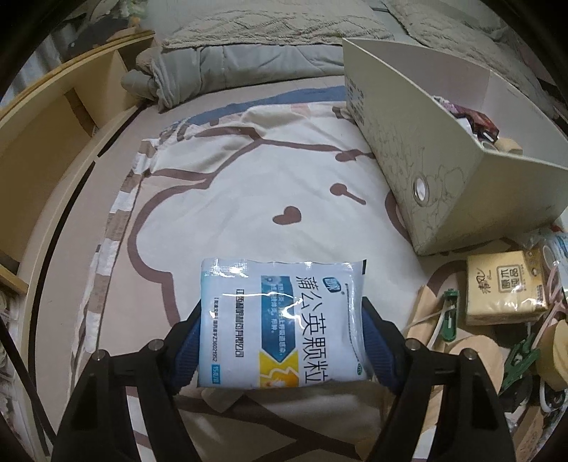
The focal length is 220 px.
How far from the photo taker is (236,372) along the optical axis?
0.267 feet

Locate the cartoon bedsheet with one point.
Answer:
[266, 171]

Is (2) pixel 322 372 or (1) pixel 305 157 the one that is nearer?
(2) pixel 322 372

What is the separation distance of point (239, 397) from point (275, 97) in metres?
0.409

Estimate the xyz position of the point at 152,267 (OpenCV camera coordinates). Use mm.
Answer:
(-115, 22, 169)

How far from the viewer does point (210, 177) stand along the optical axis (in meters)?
0.236

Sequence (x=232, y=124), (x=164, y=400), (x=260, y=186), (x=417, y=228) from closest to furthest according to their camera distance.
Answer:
1. (x=164, y=400)
2. (x=417, y=228)
3. (x=260, y=186)
4. (x=232, y=124)

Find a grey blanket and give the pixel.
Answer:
(248, 46)

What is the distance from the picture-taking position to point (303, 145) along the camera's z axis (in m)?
0.248

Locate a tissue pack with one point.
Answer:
(504, 288)

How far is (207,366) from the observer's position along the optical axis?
0.081 metres

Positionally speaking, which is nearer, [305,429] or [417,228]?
[305,429]

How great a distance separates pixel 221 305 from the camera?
95 mm

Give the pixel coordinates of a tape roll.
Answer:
(557, 351)

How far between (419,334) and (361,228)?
3.91 inches

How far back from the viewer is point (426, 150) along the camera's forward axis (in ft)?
0.368

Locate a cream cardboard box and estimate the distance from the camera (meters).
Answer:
(408, 149), 0.136 meters

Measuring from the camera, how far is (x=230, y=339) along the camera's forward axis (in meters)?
0.088

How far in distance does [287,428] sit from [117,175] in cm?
44.0

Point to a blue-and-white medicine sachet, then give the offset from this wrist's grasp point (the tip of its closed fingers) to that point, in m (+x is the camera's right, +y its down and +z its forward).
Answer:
(280, 320), offset (-0.001, 0.000, -0.036)

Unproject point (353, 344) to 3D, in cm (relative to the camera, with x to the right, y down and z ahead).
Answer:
(3.3, 4.8, 9.1)

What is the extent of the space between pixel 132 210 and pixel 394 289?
26.3 centimetres

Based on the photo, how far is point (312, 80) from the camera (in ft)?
1.418
